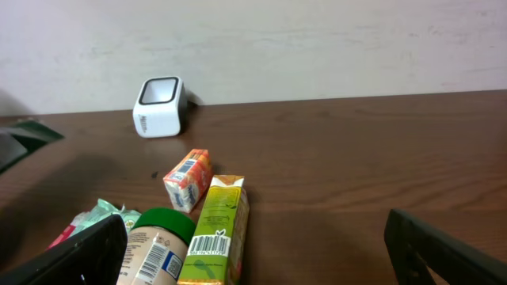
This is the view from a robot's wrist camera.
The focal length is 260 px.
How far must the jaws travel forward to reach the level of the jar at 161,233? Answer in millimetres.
97 millimetres
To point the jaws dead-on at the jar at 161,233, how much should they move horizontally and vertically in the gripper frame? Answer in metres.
0.08 metres to the left, then 0.10 metres down
